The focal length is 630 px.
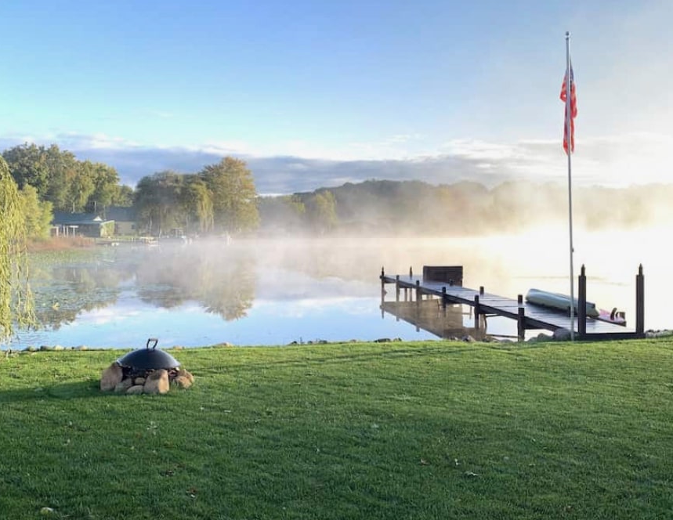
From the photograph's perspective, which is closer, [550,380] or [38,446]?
[38,446]

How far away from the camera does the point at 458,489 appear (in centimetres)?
477

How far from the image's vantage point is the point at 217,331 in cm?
1814

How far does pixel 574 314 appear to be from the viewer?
54.7 ft

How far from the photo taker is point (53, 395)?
7865 millimetres

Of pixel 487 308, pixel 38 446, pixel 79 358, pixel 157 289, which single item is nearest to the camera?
pixel 38 446

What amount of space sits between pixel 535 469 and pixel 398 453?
45.7 inches

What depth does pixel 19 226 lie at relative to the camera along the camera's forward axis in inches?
424

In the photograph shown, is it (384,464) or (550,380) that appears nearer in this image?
(384,464)

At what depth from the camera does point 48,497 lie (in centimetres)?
465

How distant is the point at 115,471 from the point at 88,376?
14.3 ft

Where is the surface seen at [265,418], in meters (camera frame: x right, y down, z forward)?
(-0.76, 1.70, 6.76)

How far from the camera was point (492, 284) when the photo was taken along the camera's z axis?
3233cm

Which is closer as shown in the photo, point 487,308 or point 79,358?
point 79,358

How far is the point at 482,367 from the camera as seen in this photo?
979cm

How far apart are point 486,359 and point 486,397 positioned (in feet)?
9.43

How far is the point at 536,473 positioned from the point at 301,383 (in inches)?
163

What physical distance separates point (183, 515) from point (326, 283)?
94.1ft

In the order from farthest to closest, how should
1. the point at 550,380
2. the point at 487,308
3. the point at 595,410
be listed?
the point at 487,308
the point at 550,380
the point at 595,410

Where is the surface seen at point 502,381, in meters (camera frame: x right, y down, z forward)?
(2.30, 1.69, 8.70)

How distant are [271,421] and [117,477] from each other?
75.5 inches

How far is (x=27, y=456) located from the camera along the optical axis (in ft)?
18.2

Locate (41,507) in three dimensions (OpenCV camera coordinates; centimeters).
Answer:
(-209, 175, 448)
